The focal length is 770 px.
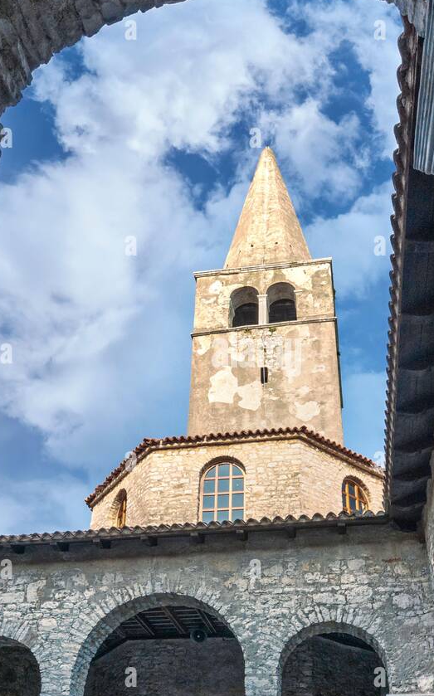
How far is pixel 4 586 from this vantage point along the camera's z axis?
11.0m

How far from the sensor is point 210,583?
34.6 feet

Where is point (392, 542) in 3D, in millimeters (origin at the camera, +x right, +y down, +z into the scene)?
(2450, 2718, 10502)

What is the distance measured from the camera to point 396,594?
999 centimetres

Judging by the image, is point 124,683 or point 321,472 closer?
point 124,683

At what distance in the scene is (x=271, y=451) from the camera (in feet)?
49.9

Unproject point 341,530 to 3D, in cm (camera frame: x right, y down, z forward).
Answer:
(174, 256, 1055)

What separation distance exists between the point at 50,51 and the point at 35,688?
449 inches

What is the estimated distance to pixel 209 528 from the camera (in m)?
10.6

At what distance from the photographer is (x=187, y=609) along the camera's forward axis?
11.6 m

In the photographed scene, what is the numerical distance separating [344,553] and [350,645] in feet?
9.45

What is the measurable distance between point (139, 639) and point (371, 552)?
16.0 feet

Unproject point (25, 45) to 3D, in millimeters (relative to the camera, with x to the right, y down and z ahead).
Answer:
(-1107, -1751, 4641)

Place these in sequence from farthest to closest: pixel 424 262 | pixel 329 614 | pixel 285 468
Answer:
1. pixel 285 468
2. pixel 329 614
3. pixel 424 262

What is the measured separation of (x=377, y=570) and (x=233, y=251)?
13306 mm

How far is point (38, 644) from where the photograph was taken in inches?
407

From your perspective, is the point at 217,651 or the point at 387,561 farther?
the point at 217,651

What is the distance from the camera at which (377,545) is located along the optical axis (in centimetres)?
1050

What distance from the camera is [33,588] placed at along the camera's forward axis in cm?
1092

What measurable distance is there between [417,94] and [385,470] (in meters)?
6.81

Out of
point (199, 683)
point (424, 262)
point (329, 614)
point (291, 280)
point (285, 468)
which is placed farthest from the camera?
point (291, 280)

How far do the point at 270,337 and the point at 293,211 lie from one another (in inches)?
272

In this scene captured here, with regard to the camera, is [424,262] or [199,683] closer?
[424,262]
